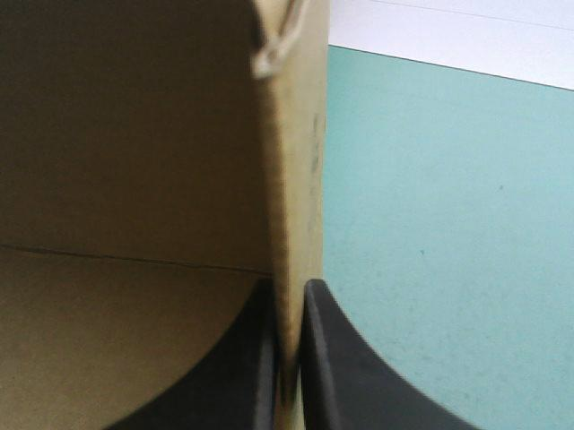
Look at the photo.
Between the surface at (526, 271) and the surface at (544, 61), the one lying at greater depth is the surface at (544, 61).
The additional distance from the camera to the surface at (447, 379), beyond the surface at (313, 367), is 17 cm.
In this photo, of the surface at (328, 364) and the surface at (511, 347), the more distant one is the surface at (511, 347).
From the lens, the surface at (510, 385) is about 25 cm away.
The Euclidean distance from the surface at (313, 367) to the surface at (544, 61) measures 48 cm.
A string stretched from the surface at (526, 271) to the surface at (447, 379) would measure 9 cm.
